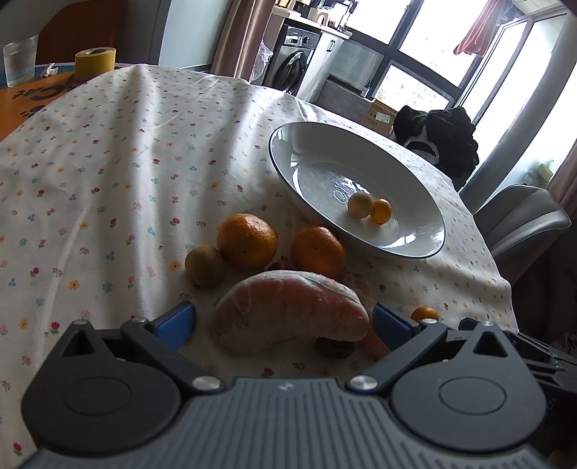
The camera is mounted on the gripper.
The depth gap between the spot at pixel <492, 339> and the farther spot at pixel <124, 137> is 16cm.
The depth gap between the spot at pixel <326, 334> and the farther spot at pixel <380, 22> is 177cm.
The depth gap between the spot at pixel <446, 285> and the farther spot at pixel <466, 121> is 69cm.
